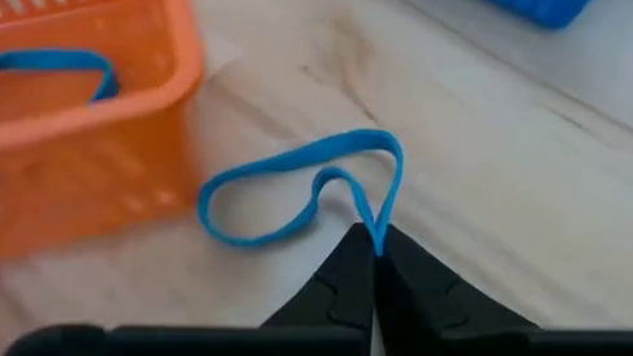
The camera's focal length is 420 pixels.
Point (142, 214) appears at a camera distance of 4 inches.
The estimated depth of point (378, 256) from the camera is 3 inches.
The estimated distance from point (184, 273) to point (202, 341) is 3 inches.
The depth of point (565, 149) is 4 inches.
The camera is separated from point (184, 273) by 4 inches.
